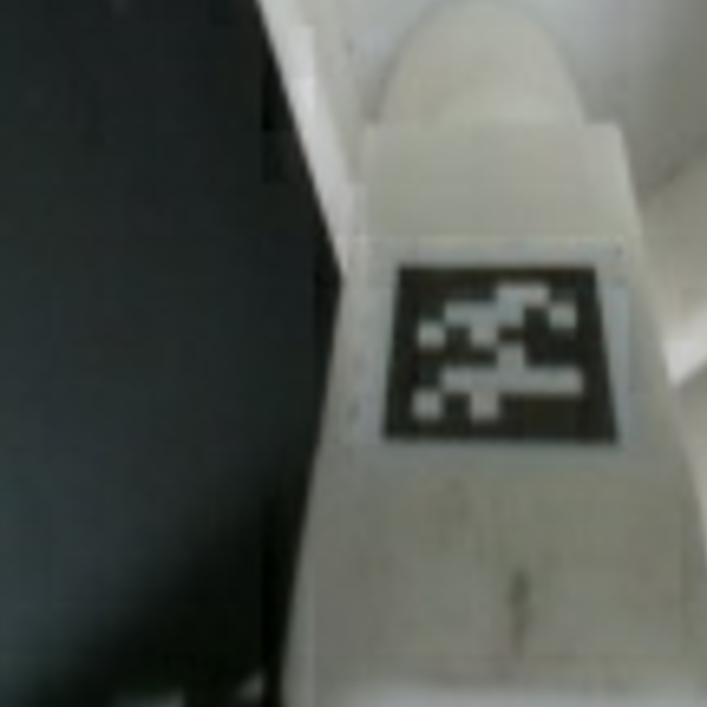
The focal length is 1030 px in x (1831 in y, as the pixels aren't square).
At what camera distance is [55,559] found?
0.574 ft

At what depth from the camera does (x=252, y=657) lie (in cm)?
17.9

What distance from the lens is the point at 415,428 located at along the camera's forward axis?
0.263ft

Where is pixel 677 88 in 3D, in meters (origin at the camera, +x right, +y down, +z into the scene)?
(0.049, -0.022, 0.152)

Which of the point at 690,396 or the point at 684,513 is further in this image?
the point at 690,396

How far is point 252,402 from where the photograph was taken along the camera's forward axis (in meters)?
0.167

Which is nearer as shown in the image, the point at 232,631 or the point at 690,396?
the point at 690,396

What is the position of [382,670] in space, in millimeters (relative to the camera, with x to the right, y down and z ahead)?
(2, 11, 67)

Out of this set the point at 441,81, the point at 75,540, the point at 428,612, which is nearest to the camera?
the point at 428,612

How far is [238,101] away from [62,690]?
0.067 meters

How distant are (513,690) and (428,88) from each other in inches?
3.41

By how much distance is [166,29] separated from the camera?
5.98 inches

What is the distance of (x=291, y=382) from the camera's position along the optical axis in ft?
0.545

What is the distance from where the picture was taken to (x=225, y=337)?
0.539 ft

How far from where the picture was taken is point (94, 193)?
6.25 inches

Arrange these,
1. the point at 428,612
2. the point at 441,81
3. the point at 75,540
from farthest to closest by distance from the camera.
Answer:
the point at 75,540
the point at 441,81
the point at 428,612

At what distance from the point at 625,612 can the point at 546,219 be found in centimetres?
3.2

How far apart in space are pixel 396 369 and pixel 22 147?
92mm

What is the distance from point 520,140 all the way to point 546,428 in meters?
0.029

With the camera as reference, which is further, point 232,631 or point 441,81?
point 232,631

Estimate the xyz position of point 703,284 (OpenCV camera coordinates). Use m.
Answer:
(0.047, -0.005, 0.136)

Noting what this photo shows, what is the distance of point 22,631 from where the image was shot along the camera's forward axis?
17.8 centimetres
